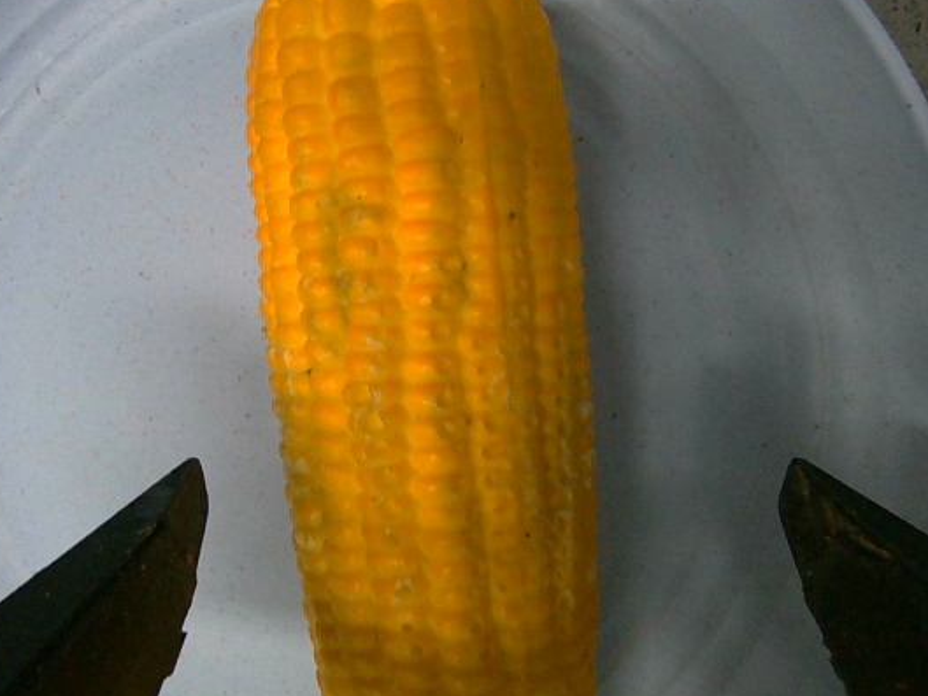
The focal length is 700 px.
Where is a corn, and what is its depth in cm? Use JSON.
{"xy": [413, 167], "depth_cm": 9.1}
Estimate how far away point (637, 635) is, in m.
0.129
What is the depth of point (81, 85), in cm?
13.9
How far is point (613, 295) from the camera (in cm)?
13.0
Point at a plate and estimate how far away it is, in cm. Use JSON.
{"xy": [62, 339], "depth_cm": 14.1}
